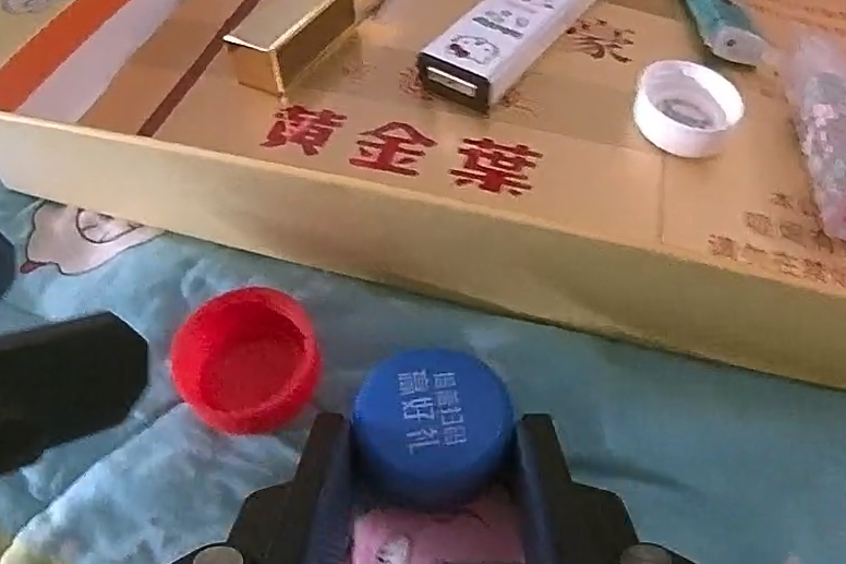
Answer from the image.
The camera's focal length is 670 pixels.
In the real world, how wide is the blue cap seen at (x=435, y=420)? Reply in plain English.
The estimated width of the blue cap seen at (x=435, y=420) is 2.8 centimeters.
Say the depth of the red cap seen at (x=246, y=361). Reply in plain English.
In camera coordinates, the red cap seen at (x=246, y=361) has a depth of 13.8 centimeters.
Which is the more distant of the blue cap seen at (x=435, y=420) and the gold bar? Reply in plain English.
Of the blue cap seen at (x=435, y=420) and the gold bar, the one with the larger depth is the gold bar.
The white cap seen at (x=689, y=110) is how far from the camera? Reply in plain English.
The distance from the camera to the white cap seen at (x=689, y=110) is 18.0 centimeters.
